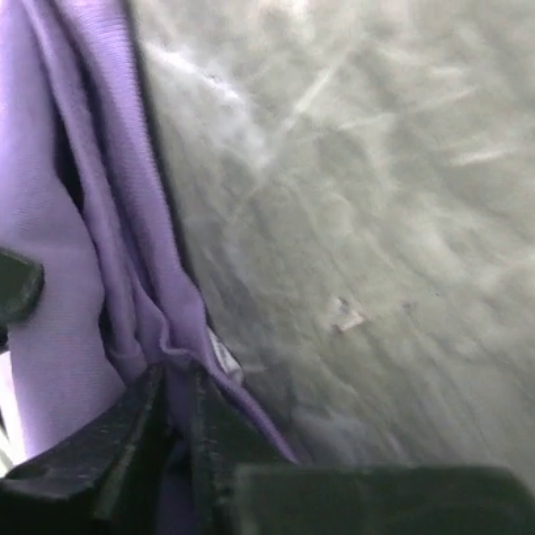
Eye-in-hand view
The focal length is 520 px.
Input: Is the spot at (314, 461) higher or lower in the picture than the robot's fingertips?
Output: In the picture, the spot at (314, 461) appears lower than the robot's fingertips.
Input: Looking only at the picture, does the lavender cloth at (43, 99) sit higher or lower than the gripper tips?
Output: The lavender cloth at (43, 99) is higher in the picture.
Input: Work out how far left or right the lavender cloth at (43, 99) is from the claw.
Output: That's 33 mm left.
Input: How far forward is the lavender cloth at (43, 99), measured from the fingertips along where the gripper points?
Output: Estimated 43 mm.
